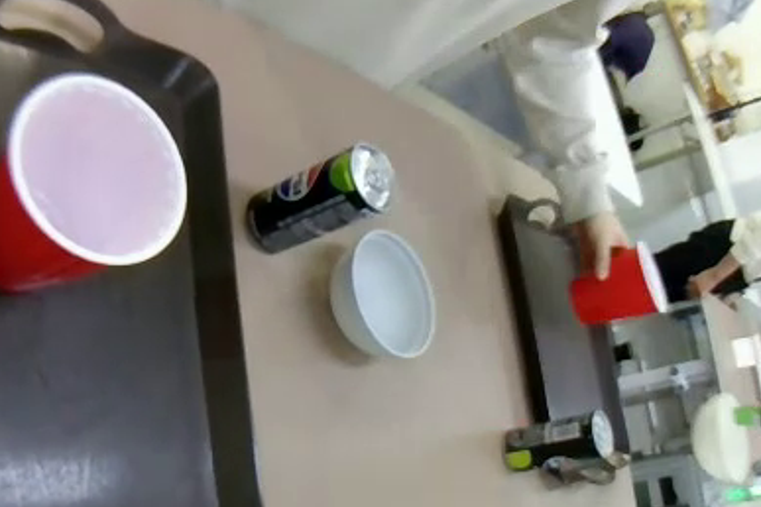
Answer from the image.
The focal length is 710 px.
Splitting the photo down the middle, which half would be wrong to throw away if the tray near (44, 447) is needed, right or left?
Left
Sliding the camera sideways to centre the red cup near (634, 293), which way should it move, right or left?
Right
